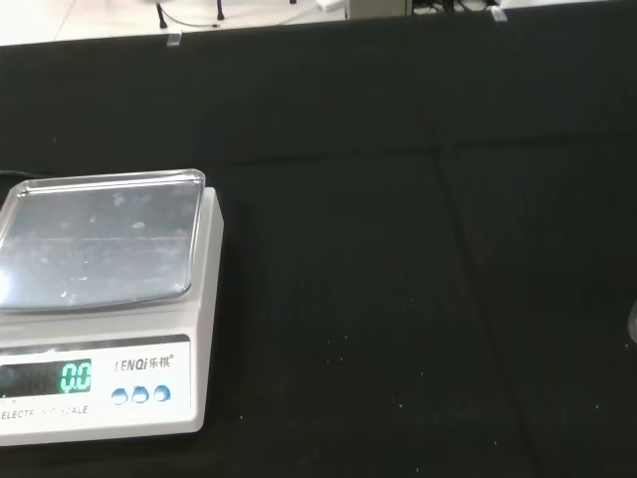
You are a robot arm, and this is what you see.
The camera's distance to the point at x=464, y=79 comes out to 81.6 cm.
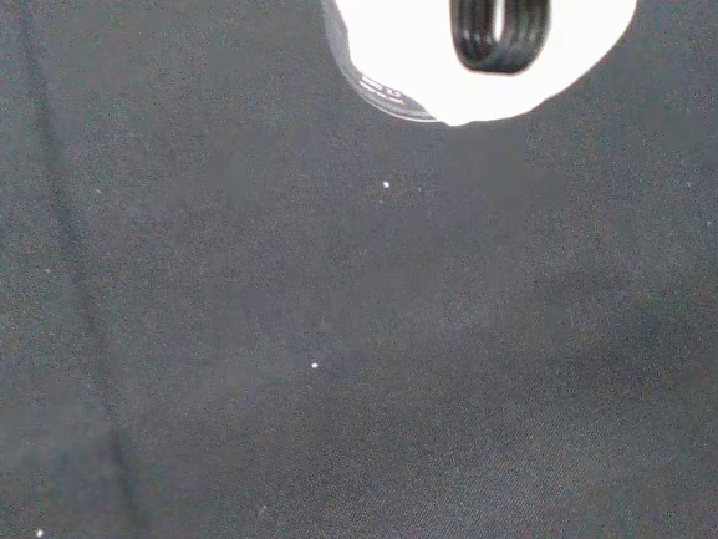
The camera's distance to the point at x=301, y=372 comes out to 23.5 cm.
